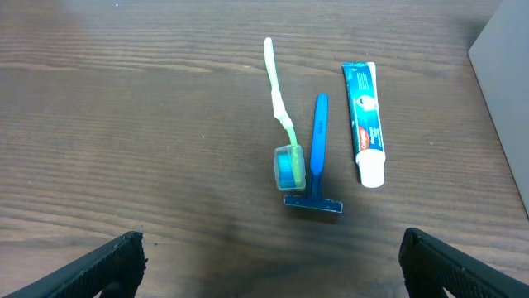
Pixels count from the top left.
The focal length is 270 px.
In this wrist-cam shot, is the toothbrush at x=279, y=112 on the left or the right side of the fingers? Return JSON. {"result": "right"}
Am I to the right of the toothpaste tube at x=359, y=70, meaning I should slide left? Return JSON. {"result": false}
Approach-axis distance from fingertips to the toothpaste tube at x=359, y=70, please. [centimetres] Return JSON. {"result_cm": 19.3}
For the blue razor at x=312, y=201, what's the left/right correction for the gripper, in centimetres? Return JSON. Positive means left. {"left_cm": -3.4}
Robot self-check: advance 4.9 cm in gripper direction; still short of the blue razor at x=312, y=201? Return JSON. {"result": true}
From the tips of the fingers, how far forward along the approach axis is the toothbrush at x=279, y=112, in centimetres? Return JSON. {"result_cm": 17.0}
